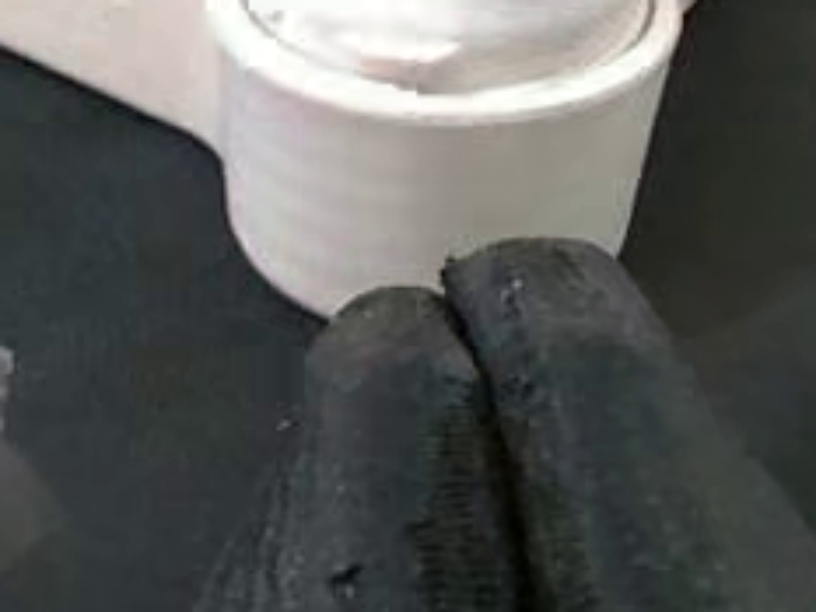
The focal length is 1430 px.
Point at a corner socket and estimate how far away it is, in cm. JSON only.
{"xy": [439, 131], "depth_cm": 13.4}
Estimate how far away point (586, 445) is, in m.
0.070
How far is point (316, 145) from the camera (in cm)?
13.8
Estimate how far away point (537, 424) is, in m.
0.072
